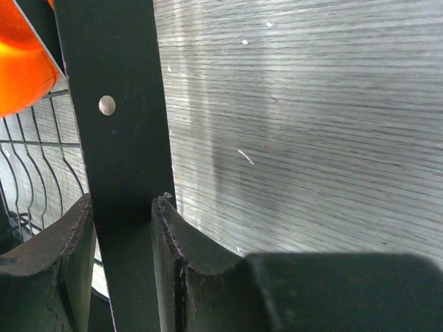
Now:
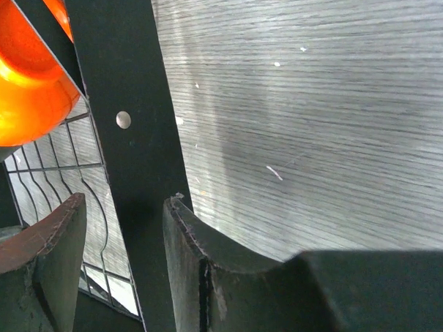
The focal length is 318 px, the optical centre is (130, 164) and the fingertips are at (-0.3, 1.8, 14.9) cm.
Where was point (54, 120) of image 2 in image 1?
[36, 94]
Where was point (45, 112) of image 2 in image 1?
[26, 85]
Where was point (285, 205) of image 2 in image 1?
[271, 195]
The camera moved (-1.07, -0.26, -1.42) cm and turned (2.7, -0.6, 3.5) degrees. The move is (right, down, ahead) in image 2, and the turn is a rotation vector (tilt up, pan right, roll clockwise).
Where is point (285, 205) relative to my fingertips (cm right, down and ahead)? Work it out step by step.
In image 1: (271, 195)
Lens distortion: small
Corrected for the turn = (271, 195) rotated by (-2.7, 0.6, -3.5) degrees = (278, 202)
Shift in x = 278 - 285 = -7 px, too small to triangulate
Depth ~ 15.3 cm
Right of the camera = (x - centre x) * depth / focal length = (285 - 130) * 15.3 / 318 = 7.5 cm
Down from the camera = (y - centre y) * depth / focal length = (205 - 164) * 15.3 / 318 = 2.0 cm
Offset = (right, down, depth) - fingertips = (7.5, 2.0, 15.3) - (-0.3, 1.8, 14.9) = (7.8, 0.2, 0.4) cm
Between the fingers? no
